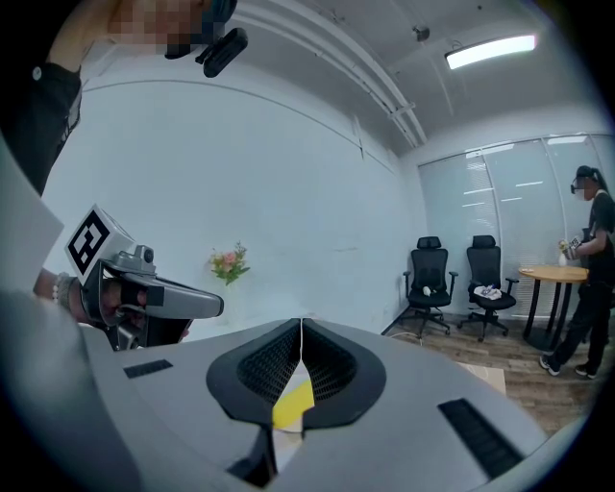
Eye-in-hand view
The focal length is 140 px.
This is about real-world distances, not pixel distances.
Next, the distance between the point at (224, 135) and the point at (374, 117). 2314mm.
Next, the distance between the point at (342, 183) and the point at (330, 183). 150mm.
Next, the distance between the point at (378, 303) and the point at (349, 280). 586mm.
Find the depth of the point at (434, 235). 1732mm.
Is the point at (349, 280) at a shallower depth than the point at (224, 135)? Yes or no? No.
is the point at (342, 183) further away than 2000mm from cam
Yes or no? No.
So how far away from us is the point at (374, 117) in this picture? 1731mm.
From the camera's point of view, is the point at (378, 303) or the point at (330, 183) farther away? The point at (378, 303).
